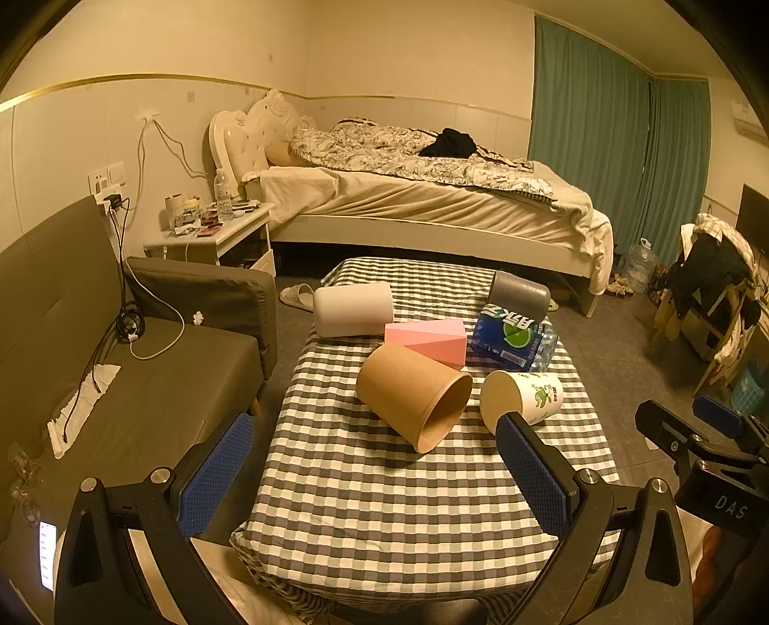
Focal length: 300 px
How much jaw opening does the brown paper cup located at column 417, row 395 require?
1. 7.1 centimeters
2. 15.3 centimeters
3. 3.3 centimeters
1. 7.1 centimeters

